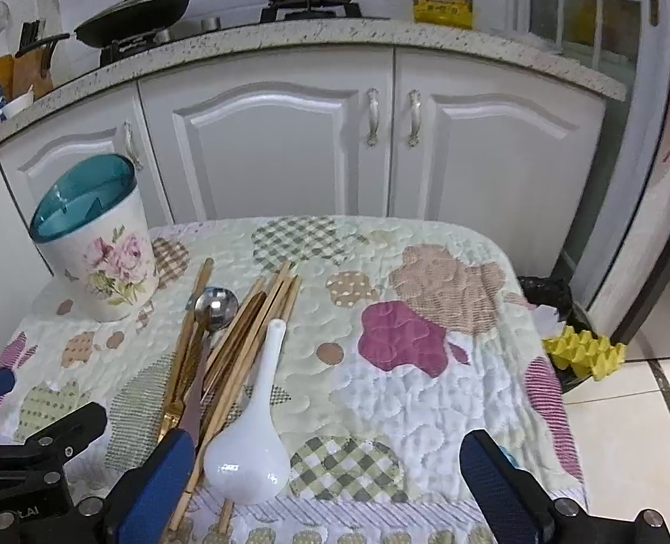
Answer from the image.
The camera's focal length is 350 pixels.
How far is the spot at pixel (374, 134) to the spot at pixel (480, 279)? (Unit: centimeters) 36.3
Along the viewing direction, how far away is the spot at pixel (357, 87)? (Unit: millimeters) 537
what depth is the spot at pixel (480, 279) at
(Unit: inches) 13.2
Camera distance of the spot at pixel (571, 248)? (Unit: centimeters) 73.4
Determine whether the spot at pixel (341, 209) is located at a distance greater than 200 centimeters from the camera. No
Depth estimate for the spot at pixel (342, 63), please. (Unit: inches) 20.1
